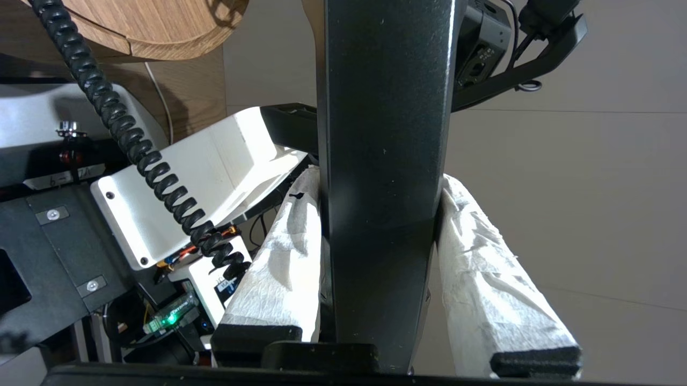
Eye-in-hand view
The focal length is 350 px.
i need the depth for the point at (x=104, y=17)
approximately 0.306 meters
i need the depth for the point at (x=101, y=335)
approximately 0.579 meters
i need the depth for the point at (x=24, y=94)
approximately 0.526 meters
